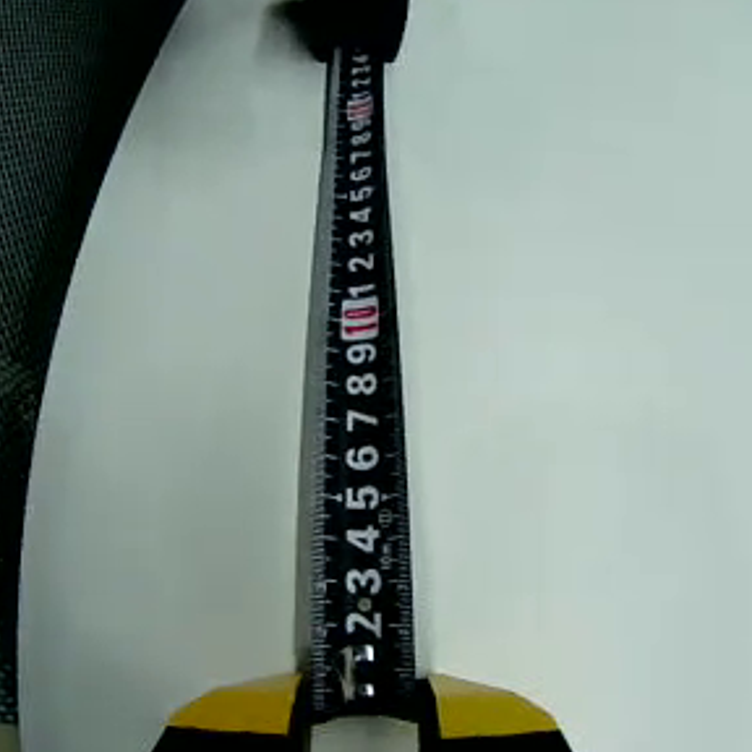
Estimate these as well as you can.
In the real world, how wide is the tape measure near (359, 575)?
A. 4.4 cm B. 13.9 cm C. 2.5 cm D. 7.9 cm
C
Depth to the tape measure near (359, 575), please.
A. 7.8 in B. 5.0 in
B
